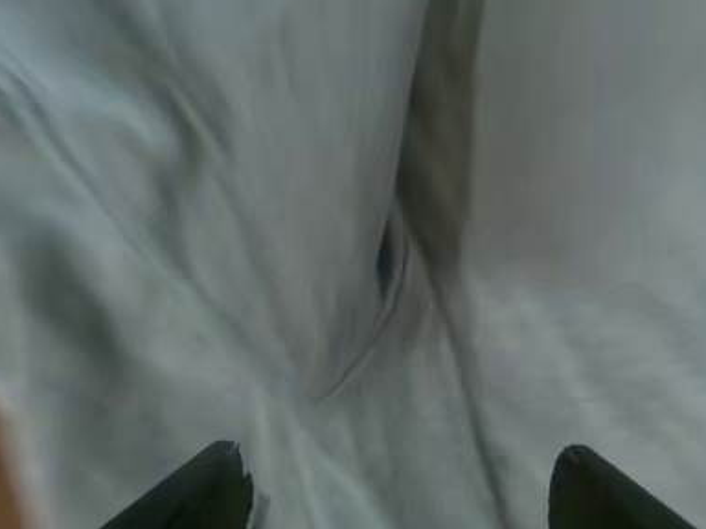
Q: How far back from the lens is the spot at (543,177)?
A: About 16.1 cm.
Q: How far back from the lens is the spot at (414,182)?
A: About 15.6 cm.
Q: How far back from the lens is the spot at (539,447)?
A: About 15.5 cm.
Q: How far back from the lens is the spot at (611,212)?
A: About 16.1 cm.
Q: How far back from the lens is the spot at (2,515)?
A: About 13.8 cm.
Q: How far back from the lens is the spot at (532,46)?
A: About 16.4 cm.
